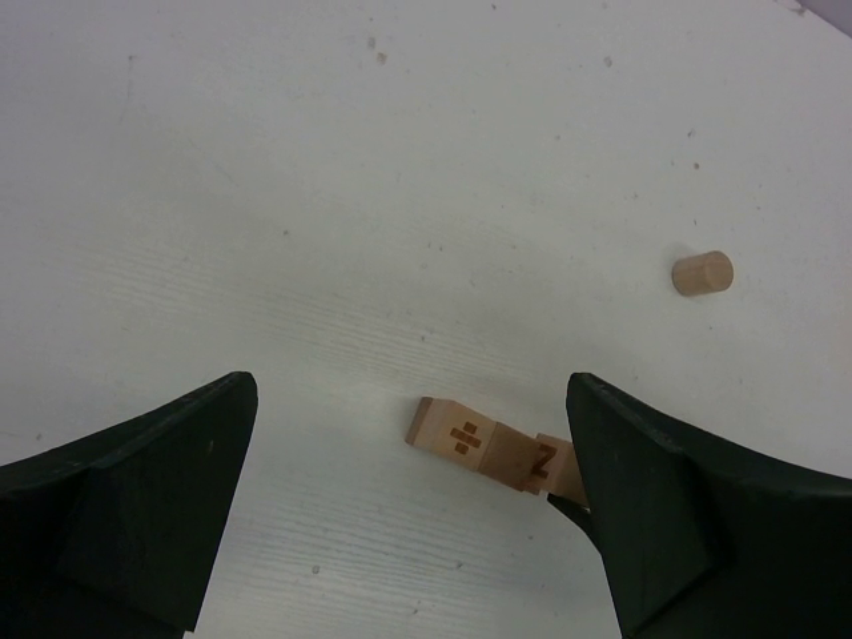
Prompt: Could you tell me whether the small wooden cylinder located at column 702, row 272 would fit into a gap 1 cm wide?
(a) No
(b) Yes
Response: (a) No

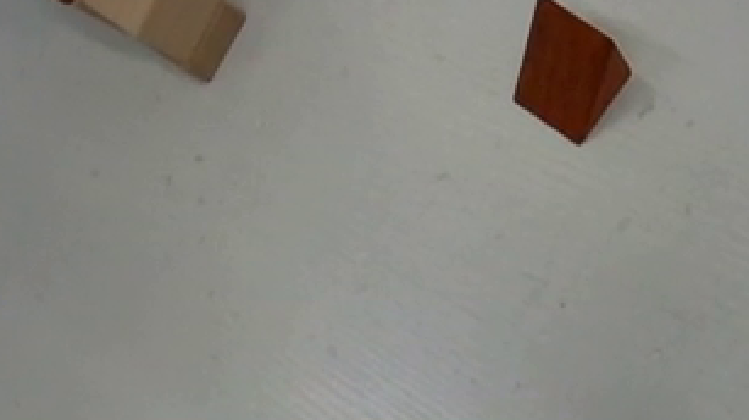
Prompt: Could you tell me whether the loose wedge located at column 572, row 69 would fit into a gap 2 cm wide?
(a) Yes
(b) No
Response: (b) No

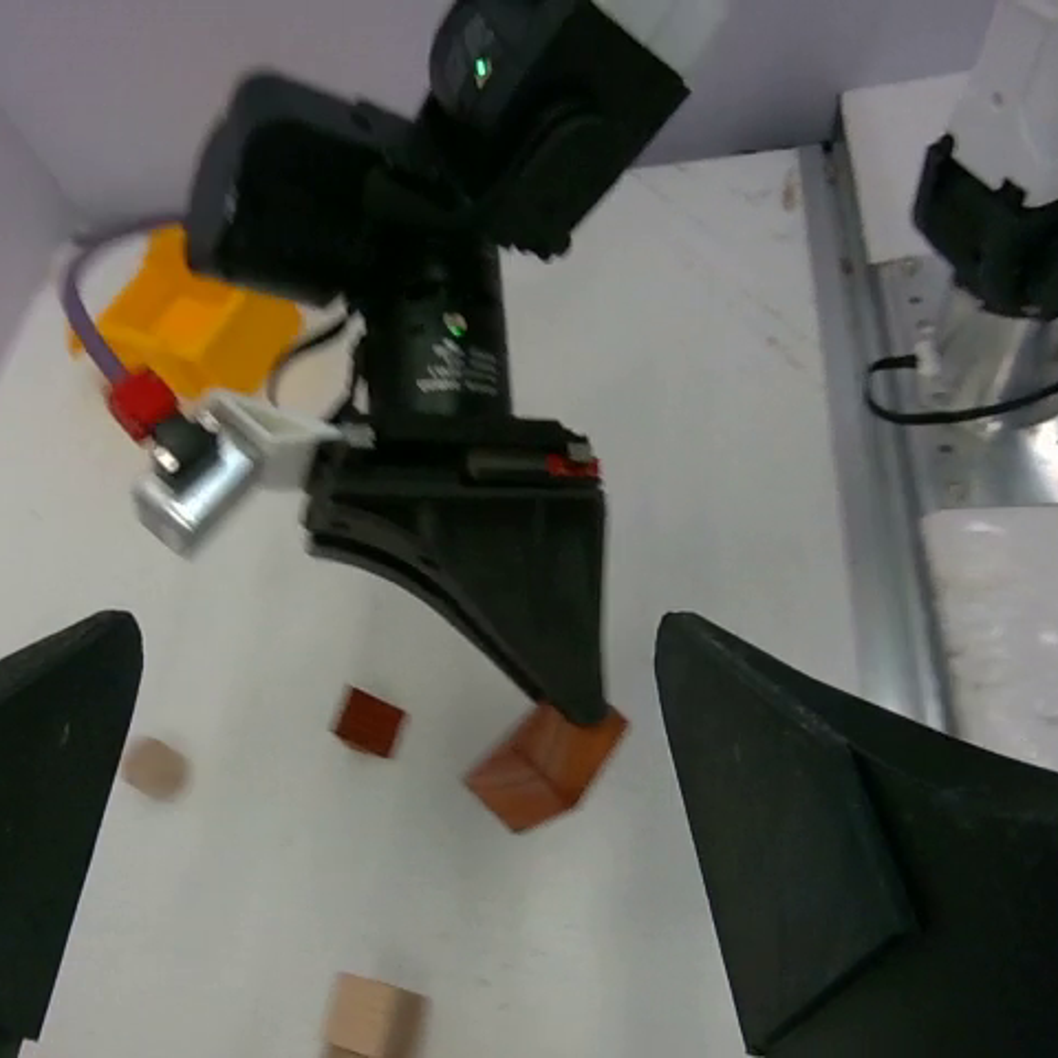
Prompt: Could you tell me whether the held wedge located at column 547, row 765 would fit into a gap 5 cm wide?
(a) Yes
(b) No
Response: (a) Yes

